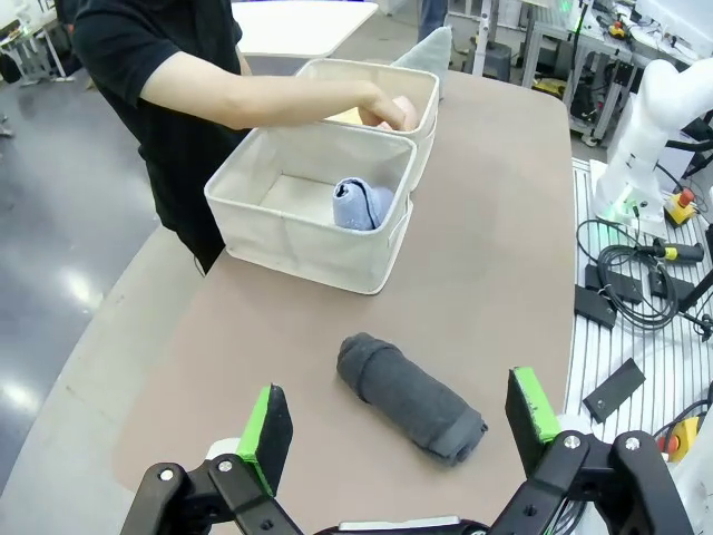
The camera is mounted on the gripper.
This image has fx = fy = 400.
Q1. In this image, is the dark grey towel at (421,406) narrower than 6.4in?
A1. yes

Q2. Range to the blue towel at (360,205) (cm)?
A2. 54.7cm

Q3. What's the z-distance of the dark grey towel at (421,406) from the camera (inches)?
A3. 17.6in

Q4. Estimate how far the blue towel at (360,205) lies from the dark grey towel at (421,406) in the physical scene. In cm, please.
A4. 27.5cm

